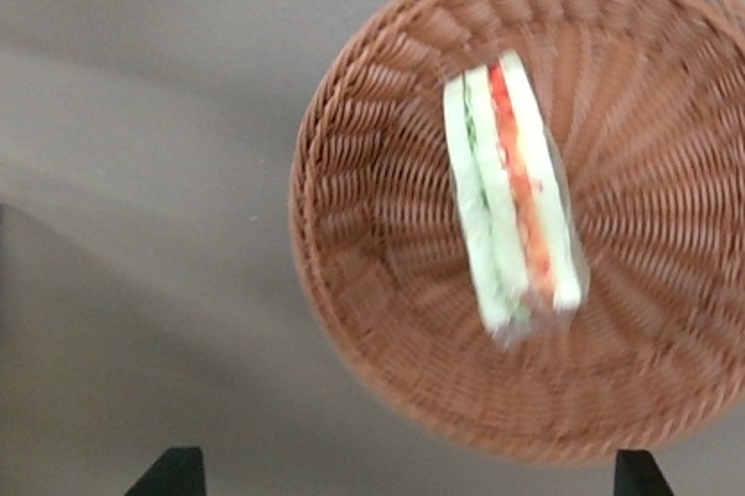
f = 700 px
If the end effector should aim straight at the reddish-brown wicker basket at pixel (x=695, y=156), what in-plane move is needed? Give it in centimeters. 14.5 centimeters to the right, then 5.8 centimeters up.
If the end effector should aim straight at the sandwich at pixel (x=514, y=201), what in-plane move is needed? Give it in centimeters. 3.6 centimeters to the right, then 4.0 centimeters up.
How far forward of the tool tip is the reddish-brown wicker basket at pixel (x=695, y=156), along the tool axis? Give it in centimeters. 24.6 centimeters.
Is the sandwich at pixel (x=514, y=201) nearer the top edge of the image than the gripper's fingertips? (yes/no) Yes.
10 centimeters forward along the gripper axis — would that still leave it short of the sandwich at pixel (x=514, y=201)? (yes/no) Yes.
